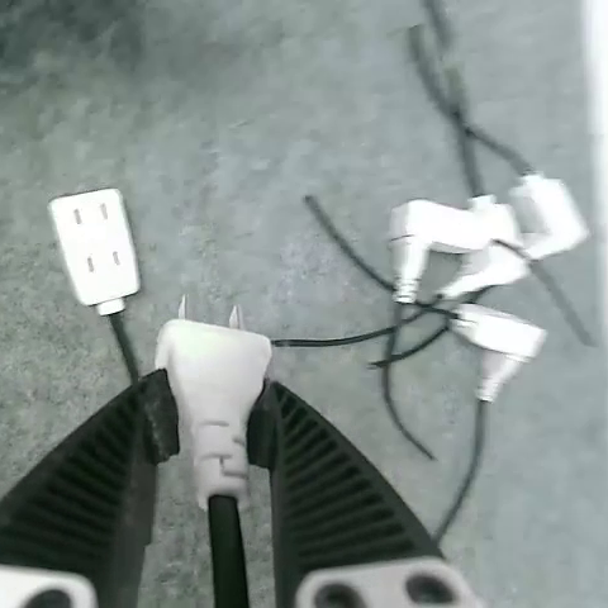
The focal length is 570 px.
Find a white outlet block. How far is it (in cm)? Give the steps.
Location: (94, 250)
Endpoints: (82, 192), (109, 301)
Apparent size = sqrt((109 - 82)**2 + (301 - 192)**2) = 112 px
Physical size ~ 5.0 cm
Depth = focal length * physical size / apparent size = 570 * 5.0 / 112 = 25.4 cm
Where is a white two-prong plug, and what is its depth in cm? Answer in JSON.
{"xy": [212, 381], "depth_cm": 12.7}
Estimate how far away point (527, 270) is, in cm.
40.5
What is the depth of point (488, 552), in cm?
41.9
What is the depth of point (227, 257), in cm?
30.4
